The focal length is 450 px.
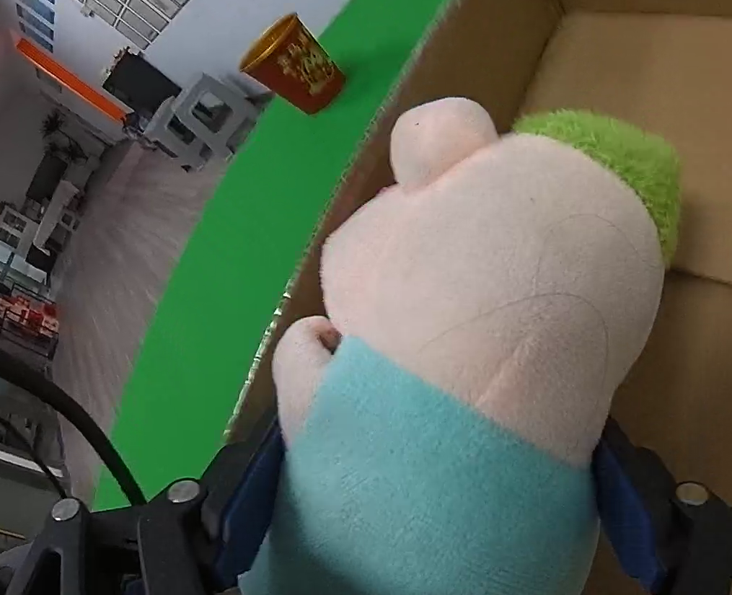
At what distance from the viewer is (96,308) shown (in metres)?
3.13

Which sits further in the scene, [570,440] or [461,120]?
[461,120]

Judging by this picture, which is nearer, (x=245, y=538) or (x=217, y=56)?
(x=245, y=538)

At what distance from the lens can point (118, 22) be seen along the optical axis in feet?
7.43

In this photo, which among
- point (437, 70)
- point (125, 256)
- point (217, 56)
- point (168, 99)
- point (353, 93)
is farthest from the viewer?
point (125, 256)

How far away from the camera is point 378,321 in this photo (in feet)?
0.32

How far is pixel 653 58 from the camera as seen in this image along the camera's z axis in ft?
0.57

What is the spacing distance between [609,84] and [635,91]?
1.6 cm

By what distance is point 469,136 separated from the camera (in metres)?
0.10

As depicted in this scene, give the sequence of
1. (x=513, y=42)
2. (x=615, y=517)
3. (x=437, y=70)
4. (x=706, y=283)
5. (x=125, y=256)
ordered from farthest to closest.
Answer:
(x=125, y=256), (x=513, y=42), (x=437, y=70), (x=706, y=283), (x=615, y=517)

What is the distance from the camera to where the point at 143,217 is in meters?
3.06

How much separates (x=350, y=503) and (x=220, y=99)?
2754mm

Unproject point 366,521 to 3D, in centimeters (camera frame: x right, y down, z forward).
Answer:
(-0.1, 4.6, 8.4)

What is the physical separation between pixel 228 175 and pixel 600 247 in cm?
45.3

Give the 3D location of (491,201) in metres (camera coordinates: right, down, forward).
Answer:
(0.028, -0.021, 0.095)

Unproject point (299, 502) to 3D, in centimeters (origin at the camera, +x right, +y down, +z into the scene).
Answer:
(-1.6, 4.5, 9.1)

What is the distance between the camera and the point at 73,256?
4688mm

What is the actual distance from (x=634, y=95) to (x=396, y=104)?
0.399 feet

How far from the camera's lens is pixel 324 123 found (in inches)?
14.57

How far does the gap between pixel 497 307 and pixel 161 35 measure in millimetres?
3010

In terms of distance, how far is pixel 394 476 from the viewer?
0.275ft

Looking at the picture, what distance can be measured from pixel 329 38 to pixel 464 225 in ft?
1.56

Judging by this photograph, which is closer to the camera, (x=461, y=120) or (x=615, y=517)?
(x=615, y=517)
